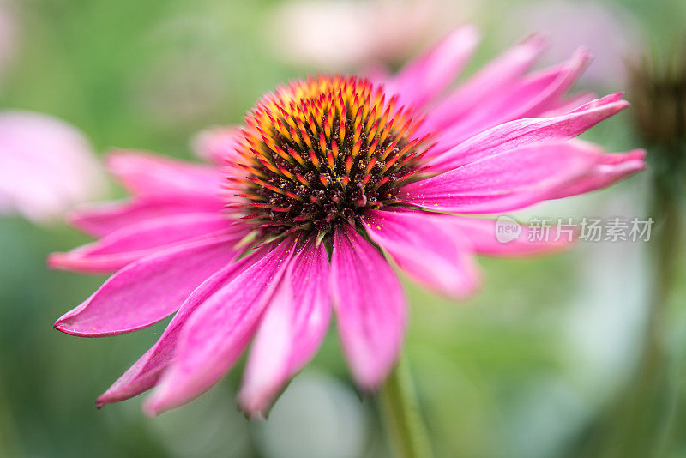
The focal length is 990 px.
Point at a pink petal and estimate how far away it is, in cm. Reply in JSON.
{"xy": [502, 181], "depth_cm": 14.4}
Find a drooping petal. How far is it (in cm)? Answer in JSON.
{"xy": [529, 133], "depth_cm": 15.0}
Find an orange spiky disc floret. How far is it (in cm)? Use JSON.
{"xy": [322, 154], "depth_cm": 17.0}
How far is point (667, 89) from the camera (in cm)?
20.2
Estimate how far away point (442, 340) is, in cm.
22.9
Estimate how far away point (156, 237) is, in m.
0.178
